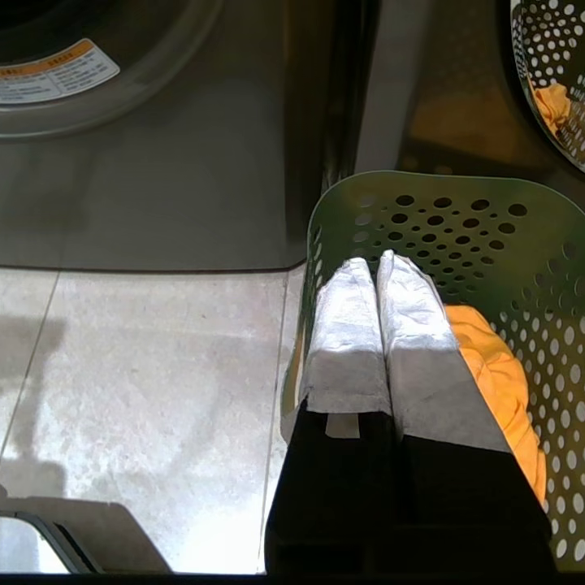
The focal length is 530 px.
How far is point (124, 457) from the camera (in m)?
0.669
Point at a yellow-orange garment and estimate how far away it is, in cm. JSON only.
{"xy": [496, 370], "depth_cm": 55.8}
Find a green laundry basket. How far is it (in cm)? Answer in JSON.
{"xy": [493, 234], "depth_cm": 58.3}
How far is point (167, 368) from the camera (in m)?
0.726
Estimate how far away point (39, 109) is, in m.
0.520
